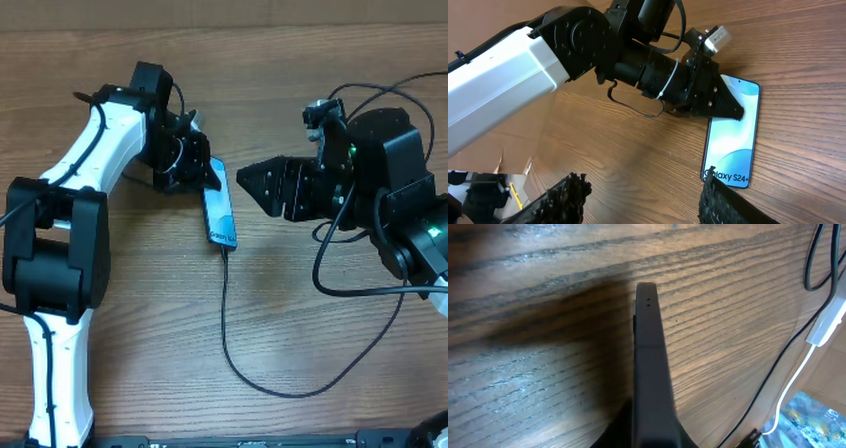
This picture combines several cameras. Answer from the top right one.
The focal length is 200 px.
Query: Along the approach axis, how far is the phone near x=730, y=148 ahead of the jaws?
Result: 18.1 cm
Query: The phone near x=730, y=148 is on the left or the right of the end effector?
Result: Right
